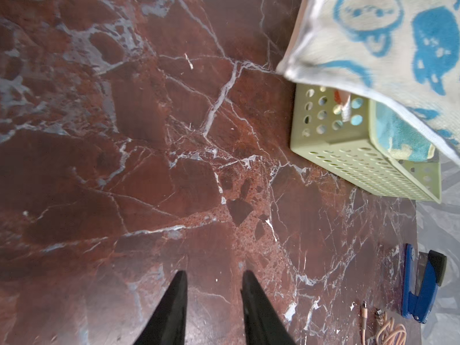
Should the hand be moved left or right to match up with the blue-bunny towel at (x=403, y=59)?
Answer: Right.
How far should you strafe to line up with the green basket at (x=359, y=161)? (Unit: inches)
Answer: 6.1in to the right.
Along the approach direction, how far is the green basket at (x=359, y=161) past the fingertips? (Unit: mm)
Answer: Approx. 125mm.
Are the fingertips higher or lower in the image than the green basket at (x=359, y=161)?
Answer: Lower.
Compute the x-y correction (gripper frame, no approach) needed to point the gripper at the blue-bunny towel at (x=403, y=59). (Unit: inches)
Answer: 5.8in to the right, then 3.7in up.
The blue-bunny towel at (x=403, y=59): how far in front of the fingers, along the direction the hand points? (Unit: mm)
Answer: Approx. 106mm.
